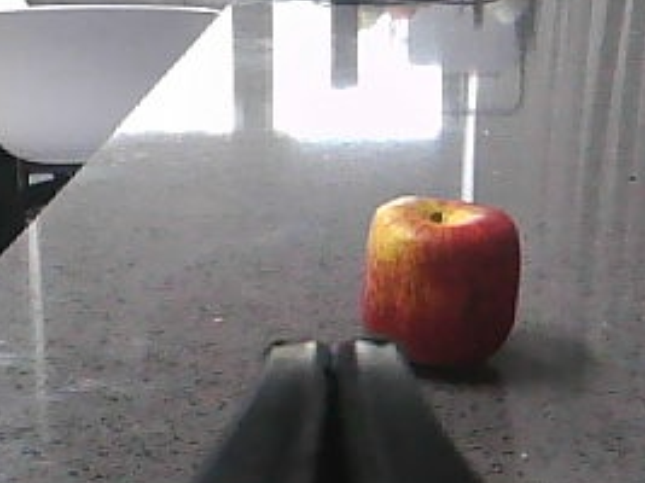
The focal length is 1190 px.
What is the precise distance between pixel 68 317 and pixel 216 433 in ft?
0.47

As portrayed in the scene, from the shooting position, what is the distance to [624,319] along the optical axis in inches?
22.54

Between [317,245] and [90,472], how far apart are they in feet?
0.87

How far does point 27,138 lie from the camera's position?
2.41m

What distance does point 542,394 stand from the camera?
1.622 ft

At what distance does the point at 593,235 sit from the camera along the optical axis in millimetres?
695

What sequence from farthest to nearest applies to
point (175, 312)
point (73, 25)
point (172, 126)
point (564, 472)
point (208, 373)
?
point (73, 25) > point (172, 126) > point (175, 312) > point (208, 373) > point (564, 472)

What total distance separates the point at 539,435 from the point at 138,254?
281 millimetres

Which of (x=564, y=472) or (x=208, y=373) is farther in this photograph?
(x=208, y=373)

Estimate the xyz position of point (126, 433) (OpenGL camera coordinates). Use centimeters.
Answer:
(-7.4, -7.2, -46.1)

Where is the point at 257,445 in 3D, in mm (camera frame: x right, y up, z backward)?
(-5, -17, -100)

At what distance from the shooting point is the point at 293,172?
32.50 inches

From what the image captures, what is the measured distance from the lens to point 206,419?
47.2cm

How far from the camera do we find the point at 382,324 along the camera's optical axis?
50.8 cm

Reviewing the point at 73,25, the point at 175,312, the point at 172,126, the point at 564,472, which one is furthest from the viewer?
the point at 73,25

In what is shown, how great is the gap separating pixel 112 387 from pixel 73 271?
0.487ft

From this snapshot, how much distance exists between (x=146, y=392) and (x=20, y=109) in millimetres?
1984

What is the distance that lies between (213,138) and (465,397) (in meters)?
0.47

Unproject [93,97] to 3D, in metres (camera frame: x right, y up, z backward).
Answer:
(-0.453, 0.284, -2.341)

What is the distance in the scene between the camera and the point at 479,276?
0.49 m

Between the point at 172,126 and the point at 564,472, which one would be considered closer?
the point at 564,472

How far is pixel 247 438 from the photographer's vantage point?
0.10 meters
